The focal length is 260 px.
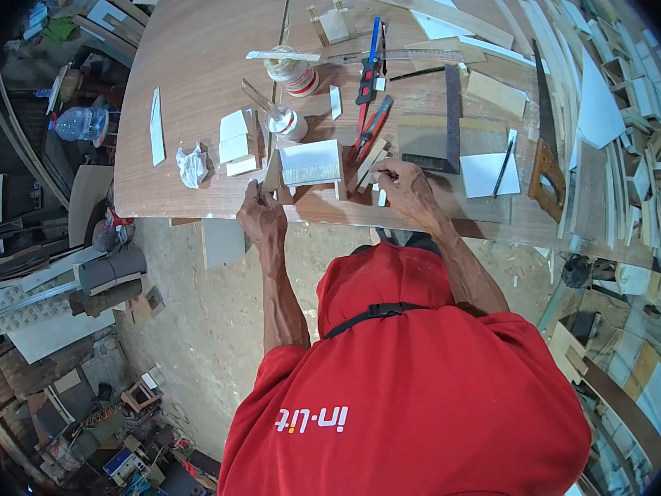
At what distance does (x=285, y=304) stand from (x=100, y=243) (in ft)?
8.960

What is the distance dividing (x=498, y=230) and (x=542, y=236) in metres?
0.128

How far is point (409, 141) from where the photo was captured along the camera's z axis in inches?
17.84

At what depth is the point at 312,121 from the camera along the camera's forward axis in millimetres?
510

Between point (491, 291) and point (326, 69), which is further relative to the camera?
point (326, 69)

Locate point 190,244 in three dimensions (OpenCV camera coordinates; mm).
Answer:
(-1019, -33, 1660)

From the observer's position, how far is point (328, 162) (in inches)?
18.12

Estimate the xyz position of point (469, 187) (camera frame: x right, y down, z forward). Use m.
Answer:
(0.272, -0.120, 0.435)

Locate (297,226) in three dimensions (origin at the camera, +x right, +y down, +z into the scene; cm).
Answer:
(-18.3, -11.8, 140.1)

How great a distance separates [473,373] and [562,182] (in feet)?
1.636

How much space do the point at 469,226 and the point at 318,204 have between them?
0.328 metres

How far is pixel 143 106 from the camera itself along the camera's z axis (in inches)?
25.40

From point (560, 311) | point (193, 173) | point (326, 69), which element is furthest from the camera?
point (560, 311)

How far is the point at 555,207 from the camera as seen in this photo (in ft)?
1.257

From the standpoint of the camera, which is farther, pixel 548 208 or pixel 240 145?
pixel 240 145

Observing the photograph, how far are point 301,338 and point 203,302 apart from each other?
162.6 centimetres

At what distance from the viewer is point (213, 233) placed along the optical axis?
5.130ft

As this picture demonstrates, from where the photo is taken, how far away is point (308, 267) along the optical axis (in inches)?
56.33

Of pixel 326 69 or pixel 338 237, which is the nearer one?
pixel 326 69

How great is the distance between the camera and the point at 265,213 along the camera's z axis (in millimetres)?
398

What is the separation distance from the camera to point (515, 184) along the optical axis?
401 millimetres

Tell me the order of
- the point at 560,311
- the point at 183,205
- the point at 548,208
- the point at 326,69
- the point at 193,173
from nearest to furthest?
the point at 548,208
the point at 326,69
the point at 193,173
the point at 183,205
the point at 560,311

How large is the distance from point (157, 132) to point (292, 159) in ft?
1.859
